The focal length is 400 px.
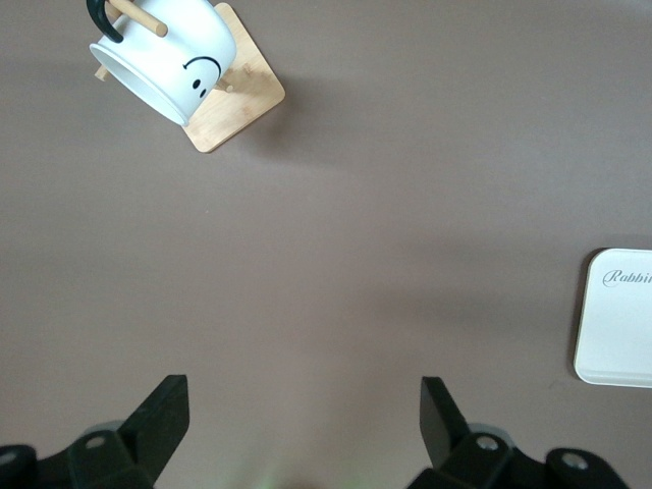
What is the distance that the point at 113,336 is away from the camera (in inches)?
26.33

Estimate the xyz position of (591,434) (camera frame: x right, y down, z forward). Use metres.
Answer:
(0.436, 0.309, 0.651)

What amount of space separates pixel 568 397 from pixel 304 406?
438 mm

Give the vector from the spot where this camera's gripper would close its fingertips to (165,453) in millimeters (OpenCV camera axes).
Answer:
(-44, 5, -35)

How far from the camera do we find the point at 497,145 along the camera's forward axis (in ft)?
1.92

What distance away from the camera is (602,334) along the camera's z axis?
2.034ft

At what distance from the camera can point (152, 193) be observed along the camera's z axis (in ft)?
2.05

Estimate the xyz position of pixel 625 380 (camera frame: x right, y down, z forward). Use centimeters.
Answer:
(47.5, 21.2, 62.9)

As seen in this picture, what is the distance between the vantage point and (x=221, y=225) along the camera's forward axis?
0.63 m

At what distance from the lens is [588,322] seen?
0.62m

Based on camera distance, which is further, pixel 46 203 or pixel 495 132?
pixel 46 203

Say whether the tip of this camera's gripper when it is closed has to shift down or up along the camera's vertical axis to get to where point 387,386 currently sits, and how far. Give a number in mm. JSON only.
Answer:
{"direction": "down", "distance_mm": 167}

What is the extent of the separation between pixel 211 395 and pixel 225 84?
19.97 inches

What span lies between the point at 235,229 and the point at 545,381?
22.03 inches

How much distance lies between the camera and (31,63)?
0.60m

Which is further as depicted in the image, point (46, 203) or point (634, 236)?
point (46, 203)

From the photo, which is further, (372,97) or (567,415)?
(567,415)

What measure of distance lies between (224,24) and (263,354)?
48.9 cm

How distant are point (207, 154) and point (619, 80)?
0.62 meters

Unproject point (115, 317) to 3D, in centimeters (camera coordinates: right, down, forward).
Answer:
(-36.1, 11.6, 66.3)

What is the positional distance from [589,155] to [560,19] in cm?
19.6

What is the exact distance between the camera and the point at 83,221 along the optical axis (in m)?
0.64

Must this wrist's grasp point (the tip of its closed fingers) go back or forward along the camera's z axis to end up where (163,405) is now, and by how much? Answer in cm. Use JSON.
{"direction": "back", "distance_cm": 3.6}

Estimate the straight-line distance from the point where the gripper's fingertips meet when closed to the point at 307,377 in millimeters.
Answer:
521

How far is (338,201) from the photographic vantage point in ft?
2.01
